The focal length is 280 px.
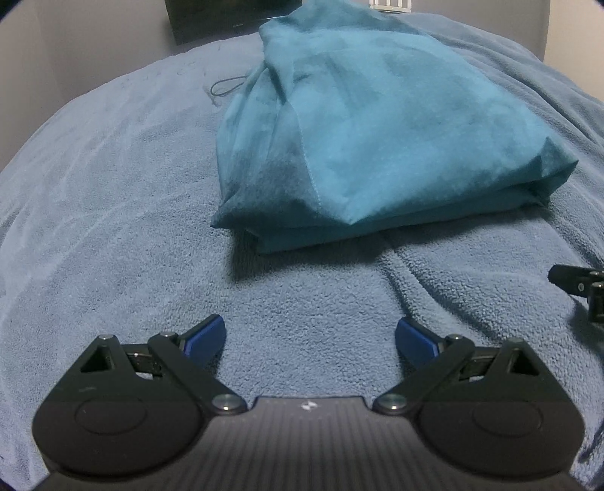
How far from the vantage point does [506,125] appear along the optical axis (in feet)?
0.540

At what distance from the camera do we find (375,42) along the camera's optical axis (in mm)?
230

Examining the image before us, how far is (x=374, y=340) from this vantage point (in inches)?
5.62

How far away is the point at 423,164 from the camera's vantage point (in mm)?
166

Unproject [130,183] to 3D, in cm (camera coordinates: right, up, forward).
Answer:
(-16.6, 6.7, 22.1)

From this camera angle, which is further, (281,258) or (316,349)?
(281,258)

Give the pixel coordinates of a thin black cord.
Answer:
[226,85]

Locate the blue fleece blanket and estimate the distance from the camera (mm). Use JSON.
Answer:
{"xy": [113, 211], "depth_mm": 203}

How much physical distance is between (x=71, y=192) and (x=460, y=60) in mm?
451

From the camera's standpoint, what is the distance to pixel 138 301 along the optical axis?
6.17 inches

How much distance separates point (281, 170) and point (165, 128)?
0.653 ft

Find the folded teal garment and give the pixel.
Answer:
(377, 125)

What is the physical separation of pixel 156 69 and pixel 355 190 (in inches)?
28.47

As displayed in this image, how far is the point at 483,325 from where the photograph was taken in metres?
0.138

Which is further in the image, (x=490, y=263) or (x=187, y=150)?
(x=187, y=150)

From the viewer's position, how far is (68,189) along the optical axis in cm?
22.6

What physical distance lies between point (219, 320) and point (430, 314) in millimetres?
113

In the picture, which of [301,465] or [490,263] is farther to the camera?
[490,263]

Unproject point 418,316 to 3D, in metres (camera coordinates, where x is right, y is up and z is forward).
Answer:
(0.061, -0.034, 0.146)

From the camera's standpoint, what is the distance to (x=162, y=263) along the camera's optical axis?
0.575 ft
